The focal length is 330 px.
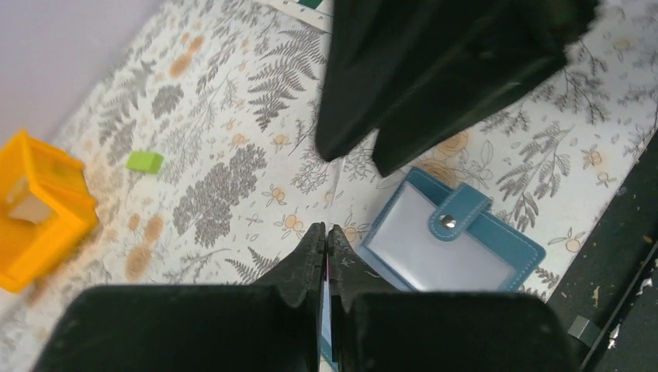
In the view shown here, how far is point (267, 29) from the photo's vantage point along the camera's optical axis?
0.43 metres

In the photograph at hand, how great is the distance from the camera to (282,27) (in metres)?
0.42

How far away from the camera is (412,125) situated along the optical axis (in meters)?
0.14

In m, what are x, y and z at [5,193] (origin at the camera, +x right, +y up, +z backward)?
(-0.459, -0.005, -0.466)

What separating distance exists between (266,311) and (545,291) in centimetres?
23.4

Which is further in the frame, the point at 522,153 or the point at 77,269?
the point at 77,269

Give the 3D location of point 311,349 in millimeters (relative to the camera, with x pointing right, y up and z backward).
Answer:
(-4, -29, -61)

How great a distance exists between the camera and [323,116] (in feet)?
0.40

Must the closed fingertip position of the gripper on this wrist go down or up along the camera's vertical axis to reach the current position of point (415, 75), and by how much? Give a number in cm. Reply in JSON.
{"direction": "up", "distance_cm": 5.3}

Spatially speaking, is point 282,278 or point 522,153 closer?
point 282,278

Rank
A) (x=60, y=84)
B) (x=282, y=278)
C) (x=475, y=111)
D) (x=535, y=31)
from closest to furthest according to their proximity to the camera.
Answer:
(x=282, y=278) < (x=535, y=31) < (x=475, y=111) < (x=60, y=84)

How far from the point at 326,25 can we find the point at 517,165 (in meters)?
0.27

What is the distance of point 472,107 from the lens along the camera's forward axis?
0.13 m

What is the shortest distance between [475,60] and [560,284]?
16.9 cm

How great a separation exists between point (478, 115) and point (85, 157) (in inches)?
22.36

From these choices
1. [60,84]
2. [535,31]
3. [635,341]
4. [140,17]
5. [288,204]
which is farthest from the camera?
[140,17]

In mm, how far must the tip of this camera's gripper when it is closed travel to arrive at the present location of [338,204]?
147

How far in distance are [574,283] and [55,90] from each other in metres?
0.73

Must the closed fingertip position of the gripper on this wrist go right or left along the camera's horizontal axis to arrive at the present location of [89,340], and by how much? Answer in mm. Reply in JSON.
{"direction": "left", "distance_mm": 20}

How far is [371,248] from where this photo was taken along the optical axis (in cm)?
25.6

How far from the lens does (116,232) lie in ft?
1.33

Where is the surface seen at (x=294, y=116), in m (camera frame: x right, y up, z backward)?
(-0.039, 0.078, -0.357)

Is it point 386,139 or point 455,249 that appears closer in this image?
point 386,139

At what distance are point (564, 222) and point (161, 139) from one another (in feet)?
1.47

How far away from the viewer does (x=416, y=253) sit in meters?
0.24

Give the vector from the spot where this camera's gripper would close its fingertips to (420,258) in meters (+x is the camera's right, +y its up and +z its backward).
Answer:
(0.066, -0.030, -0.085)

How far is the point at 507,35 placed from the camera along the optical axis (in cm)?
11.5
